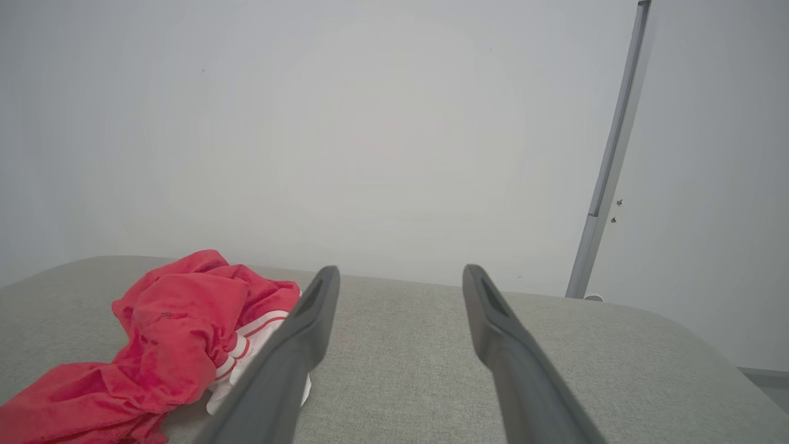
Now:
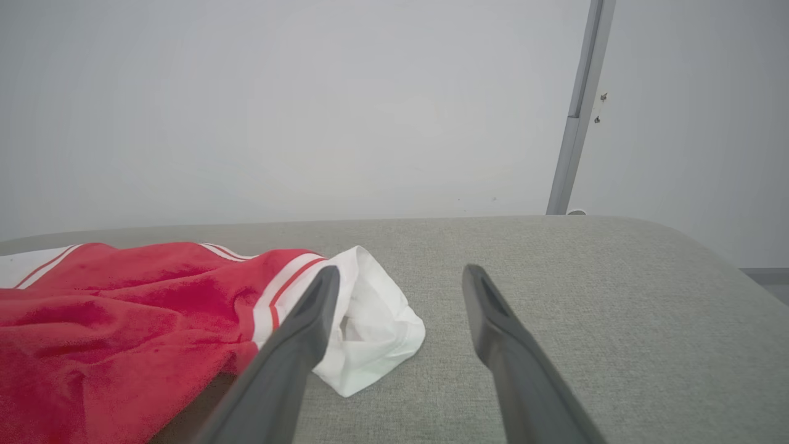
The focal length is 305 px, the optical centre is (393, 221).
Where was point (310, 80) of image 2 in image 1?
[379, 164]
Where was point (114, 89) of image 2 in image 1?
[226, 150]
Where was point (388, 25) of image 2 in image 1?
[446, 132]
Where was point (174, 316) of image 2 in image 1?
hidden
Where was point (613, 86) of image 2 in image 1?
[631, 193]
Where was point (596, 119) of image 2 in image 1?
[613, 220]
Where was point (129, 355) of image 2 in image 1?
hidden
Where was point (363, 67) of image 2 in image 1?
[422, 159]
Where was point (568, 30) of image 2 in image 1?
[589, 149]
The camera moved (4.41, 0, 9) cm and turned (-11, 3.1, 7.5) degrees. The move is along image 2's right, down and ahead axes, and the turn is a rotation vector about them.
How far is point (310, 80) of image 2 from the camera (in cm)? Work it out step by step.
In image 1: (379, 164)
Lens distortion: small
Corrected for the turn = (379, 164) rotated by (11, -3.1, -7.5) degrees = (349, 104)
Parallax in x = 349 − 310 = 39 px
Pixels from centre = 349 − 393 = -44 px
Depth = (focal length × move right − pixels from centre × move ahead) ÷ parallax = (305 × 4.41 − (-44) × 9) ÷ 39 = (1345.05 − (-396)) ÷ 39 = 1741.05 ÷ 39 = 44.6 cm
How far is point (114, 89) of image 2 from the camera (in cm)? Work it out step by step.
In image 1: (226, 150)
Lens distortion: too large to triangulate
Depth by eye ≈ 42.9 cm
